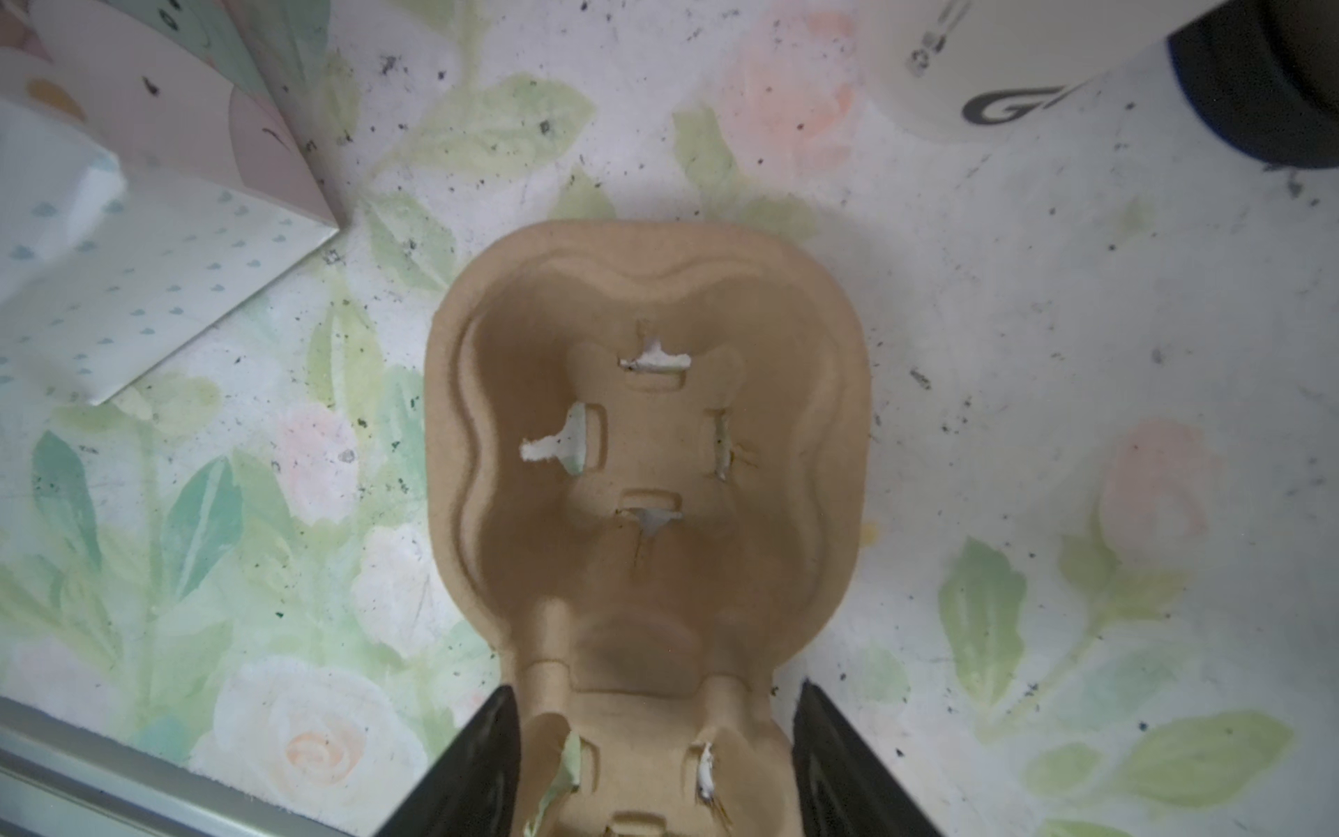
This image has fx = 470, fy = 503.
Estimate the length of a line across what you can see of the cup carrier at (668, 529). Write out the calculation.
Physical size: about 9.8 cm
Edge pixels: (429, 529), (859, 529)
Apparent size = 859 - 429 = 430 px
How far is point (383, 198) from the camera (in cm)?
15.0
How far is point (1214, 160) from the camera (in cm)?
13.4
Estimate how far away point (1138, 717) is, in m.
0.155
